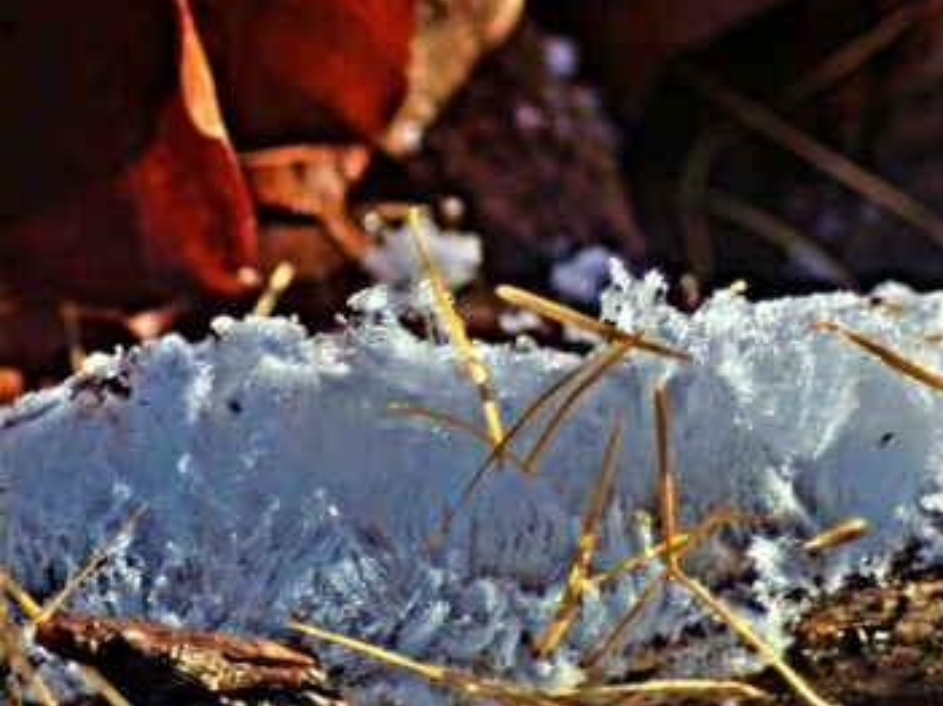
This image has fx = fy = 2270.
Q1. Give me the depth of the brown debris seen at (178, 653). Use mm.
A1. Roughly 134 mm from the viewpoint.

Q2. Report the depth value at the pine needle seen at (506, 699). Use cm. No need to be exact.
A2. The camera is 14 cm from the pine needle seen at (506, 699).

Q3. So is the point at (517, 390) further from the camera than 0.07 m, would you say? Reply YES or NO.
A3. YES

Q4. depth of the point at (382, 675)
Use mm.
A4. The depth is 140 mm.

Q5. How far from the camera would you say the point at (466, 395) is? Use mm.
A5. It's roughly 145 mm from the lens.

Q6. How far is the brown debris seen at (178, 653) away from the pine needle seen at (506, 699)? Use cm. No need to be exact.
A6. About 2 cm, straight-line.

